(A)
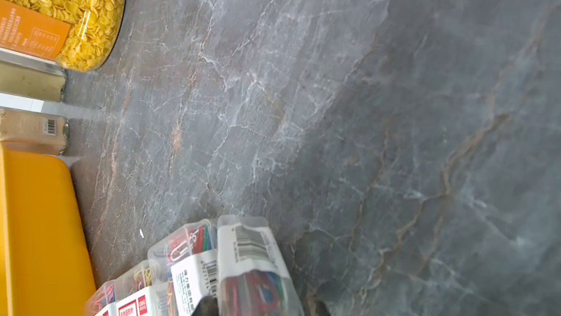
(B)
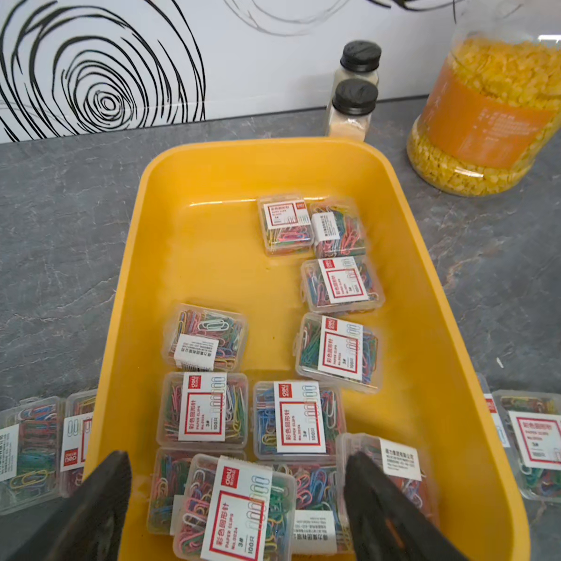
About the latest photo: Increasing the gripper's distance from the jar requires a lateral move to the left.
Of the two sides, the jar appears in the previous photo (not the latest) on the left.
